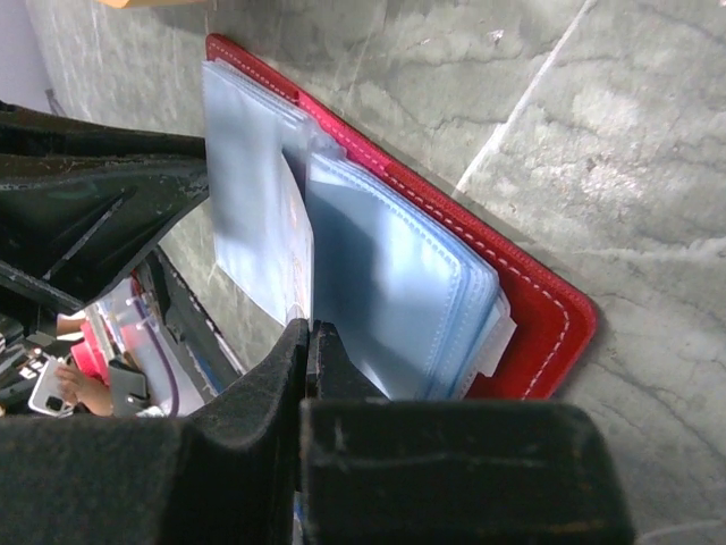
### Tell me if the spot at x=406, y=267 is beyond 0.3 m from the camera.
No.

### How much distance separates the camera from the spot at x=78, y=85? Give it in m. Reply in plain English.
0.43 m or so.

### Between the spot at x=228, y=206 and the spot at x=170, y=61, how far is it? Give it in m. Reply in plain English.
About 0.09 m apart.

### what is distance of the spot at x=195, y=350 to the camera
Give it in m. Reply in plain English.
0.38 m from the camera.

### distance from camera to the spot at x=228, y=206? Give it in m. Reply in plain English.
Maybe 0.19 m.

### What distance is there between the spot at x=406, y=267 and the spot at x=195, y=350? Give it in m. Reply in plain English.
Around 0.31 m.

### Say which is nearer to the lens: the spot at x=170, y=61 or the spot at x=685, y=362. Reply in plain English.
the spot at x=685, y=362

